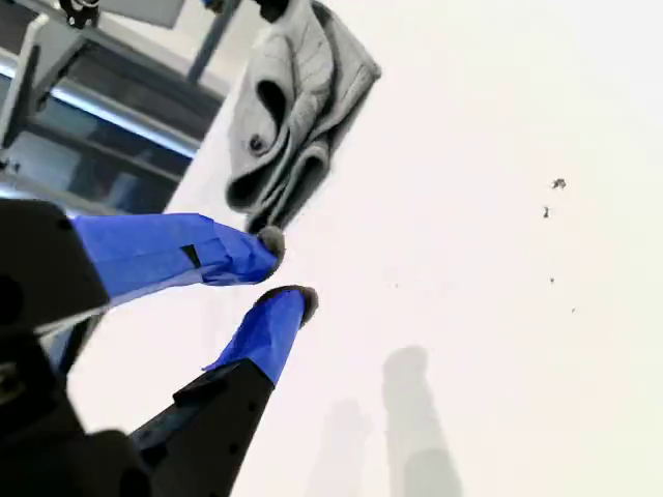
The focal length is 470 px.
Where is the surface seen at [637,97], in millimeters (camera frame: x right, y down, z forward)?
(79, -39, 123)

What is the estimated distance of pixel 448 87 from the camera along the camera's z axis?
0.646 ft

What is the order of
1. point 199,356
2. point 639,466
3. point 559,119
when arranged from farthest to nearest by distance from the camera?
point 199,356, point 559,119, point 639,466

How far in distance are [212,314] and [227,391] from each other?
24.5cm

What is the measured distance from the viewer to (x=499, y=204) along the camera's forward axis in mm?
149

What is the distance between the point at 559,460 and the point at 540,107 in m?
0.10

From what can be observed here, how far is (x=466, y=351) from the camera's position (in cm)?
14.1

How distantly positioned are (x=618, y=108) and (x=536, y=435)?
8.8 centimetres

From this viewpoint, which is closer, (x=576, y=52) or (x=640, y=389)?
(x=640, y=389)

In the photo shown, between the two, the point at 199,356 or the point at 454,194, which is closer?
the point at 454,194

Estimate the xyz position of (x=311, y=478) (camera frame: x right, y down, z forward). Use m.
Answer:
(-0.009, 0.087, 0.178)

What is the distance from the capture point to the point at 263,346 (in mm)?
111

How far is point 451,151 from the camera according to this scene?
0.588ft

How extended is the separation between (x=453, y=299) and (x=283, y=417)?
101mm

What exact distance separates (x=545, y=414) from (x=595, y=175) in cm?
6.4

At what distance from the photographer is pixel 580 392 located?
110 millimetres

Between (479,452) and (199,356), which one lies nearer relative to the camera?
(479,452)

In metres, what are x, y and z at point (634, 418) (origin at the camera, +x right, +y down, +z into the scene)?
(0.063, 0.036, 0.099)

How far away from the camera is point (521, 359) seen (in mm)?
125

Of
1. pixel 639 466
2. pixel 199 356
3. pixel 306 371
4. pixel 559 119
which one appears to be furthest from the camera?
pixel 199 356

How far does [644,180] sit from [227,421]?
110 mm

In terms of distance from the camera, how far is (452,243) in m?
0.16

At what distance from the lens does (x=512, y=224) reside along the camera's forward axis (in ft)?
0.47
